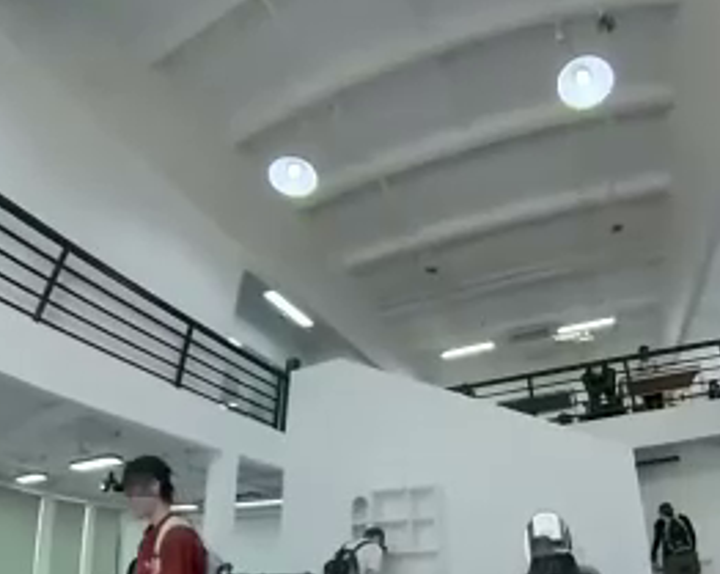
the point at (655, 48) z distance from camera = 4.0 m
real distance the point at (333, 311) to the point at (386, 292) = 1.2 m
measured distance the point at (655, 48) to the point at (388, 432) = 5.4 m
